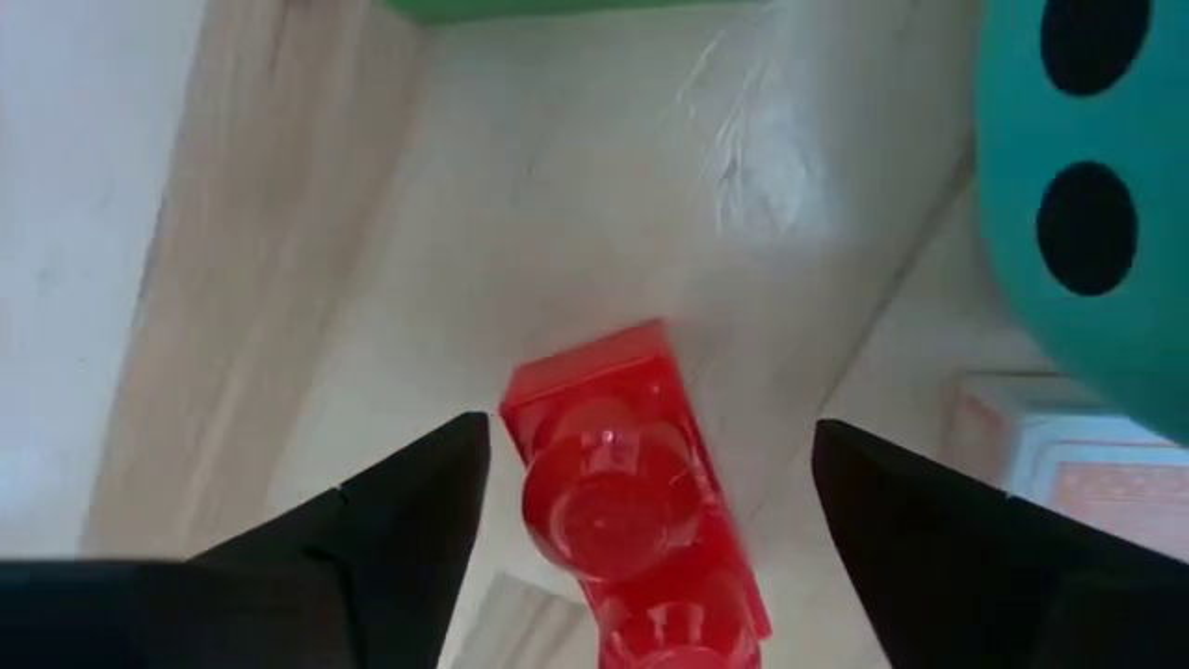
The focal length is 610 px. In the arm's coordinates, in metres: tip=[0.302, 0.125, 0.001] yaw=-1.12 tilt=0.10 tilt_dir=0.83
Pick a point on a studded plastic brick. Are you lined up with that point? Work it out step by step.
Studded plastic brick: pixel (623, 493)
Going straight down, the gripper lands at: (654, 438)
Offset right in the image ~ -0.005 m
Offset up in the image ~ -0.002 m
Image right, in the arm's axes = (cos(yaw), sin(yaw)) = (cos(-1.12), sin(-1.12)) = (0.436, -0.900)
Image up, in the arm's axes = (-sin(yaw), cos(yaw)) = (0.900, 0.436)
Move = offset right * image right + offset up * image up = -0.005 * (0.436, -0.900) + (-0.002) * (0.900, 0.436) = (-0.004, 0.004) m
Target = tip + move = (0.302, 0.125) + (-0.004, 0.004) = (0.298, 0.129) m
Length of the move = sqrt((-0.004)**2 + 0.004**2) = 0.006 m
Lined up (within 0.02 m)? 0.006 < 0.02, so yes
